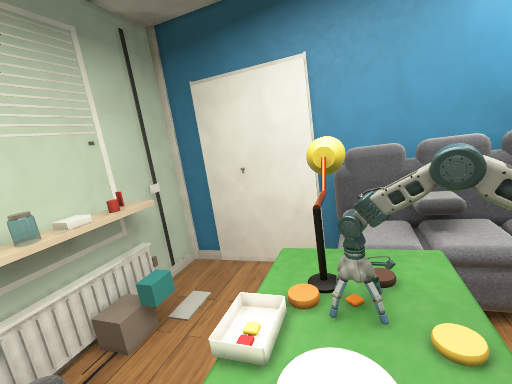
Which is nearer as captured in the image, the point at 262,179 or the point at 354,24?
the point at 354,24

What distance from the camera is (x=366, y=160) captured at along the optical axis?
7.179ft

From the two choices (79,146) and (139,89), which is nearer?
(79,146)

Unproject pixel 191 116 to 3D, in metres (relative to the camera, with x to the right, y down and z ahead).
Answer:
(-0.710, -0.831, 2.908)

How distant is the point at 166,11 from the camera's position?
2.562 meters

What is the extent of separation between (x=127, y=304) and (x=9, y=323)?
2.249 feet

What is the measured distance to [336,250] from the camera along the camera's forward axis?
122.7 cm

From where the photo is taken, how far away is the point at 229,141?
2.784 meters

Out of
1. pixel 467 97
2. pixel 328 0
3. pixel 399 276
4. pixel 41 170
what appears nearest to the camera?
pixel 399 276

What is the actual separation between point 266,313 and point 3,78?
6.887 feet

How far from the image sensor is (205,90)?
2742 millimetres

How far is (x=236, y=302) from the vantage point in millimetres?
871

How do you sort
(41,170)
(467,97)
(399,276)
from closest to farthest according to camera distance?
1. (399,276)
2. (41,170)
3. (467,97)

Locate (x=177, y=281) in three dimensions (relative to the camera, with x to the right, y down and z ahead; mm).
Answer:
(-838, 956, 2821)

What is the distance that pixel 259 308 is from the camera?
0.887 metres

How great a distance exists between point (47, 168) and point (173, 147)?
1352 mm

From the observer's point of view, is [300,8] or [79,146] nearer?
[79,146]

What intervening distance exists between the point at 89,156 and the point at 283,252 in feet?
5.916

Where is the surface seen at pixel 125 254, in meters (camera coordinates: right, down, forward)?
(-1.143, 0.547, 2.313)

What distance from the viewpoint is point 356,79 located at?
2.277 m

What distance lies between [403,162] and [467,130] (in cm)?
55.3

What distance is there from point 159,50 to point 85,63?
91.6 centimetres

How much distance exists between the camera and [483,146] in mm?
1903
